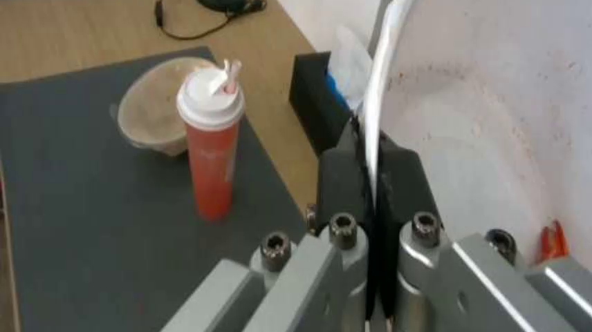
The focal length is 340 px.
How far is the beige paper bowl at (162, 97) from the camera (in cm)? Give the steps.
Real size ≈ 18.3 cm
Endpoints: (145, 148), (176, 57)
Size in pixels = √((176 - 145)² + (148 - 57)²) = 96 px
Depth = focal length · real size / size in pixels = 340 · 18.3 / 96 = 64.8 cm
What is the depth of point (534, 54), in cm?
19.9
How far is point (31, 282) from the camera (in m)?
0.459
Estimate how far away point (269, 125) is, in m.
0.746
